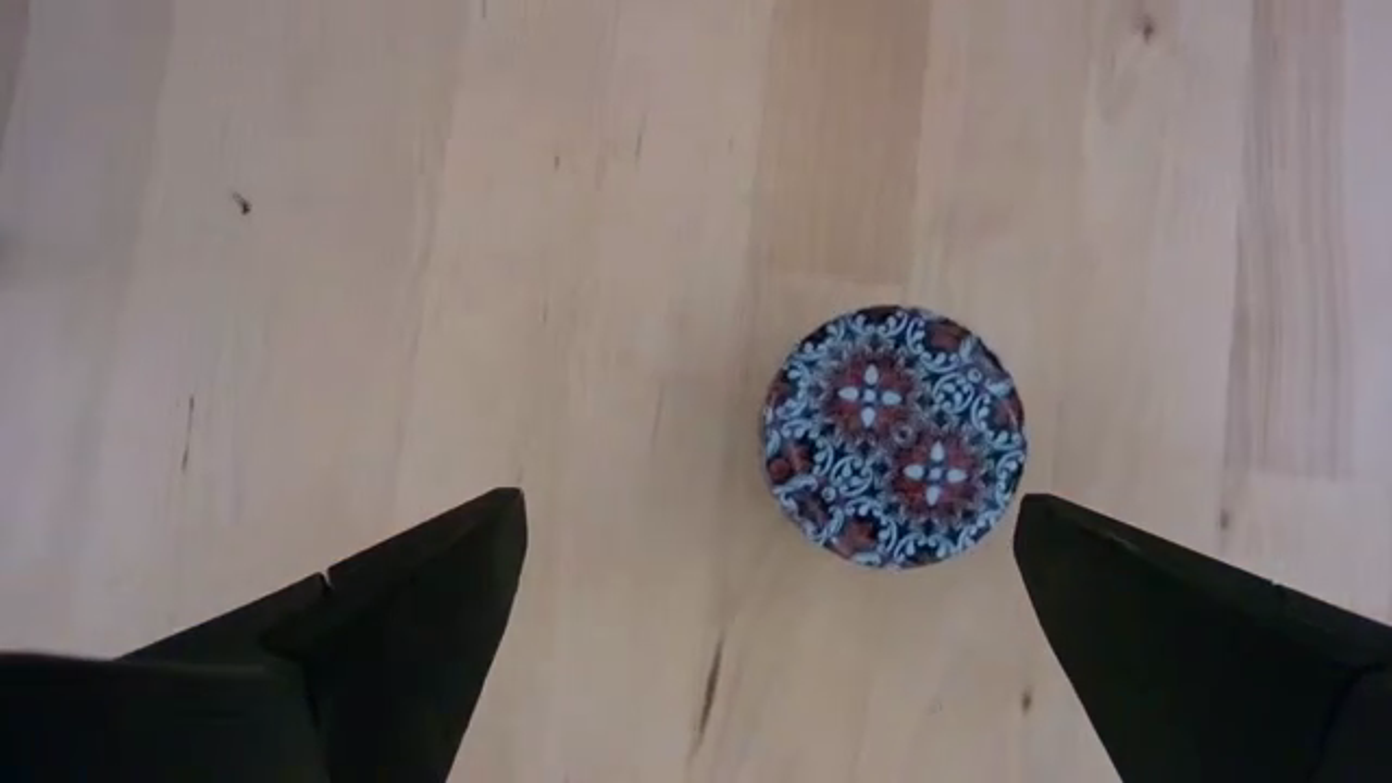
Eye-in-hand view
Does the round patterned tin fit in 10 centimetres of space side to side? (Y/N)
Answer: Y
depth from camera for the round patterned tin
Answer: ~16.4 centimetres
